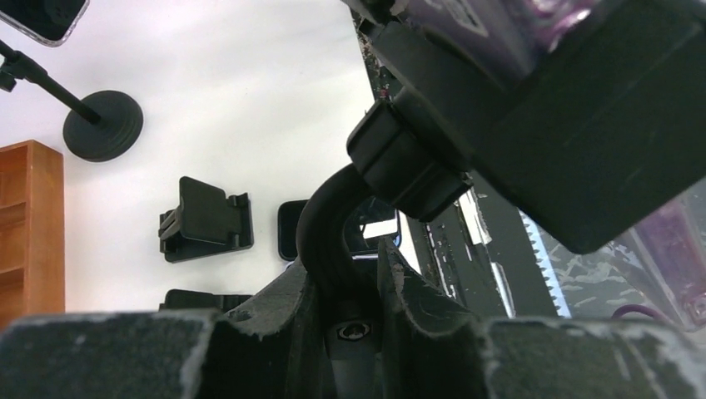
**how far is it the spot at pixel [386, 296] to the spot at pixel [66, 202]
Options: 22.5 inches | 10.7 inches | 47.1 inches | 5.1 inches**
22.5 inches

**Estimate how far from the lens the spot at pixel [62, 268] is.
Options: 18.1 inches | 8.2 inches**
18.1 inches

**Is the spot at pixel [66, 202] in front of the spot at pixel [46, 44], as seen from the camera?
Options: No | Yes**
No

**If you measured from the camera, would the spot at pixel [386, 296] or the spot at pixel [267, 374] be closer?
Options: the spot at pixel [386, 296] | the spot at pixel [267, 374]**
the spot at pixel [267, 374]

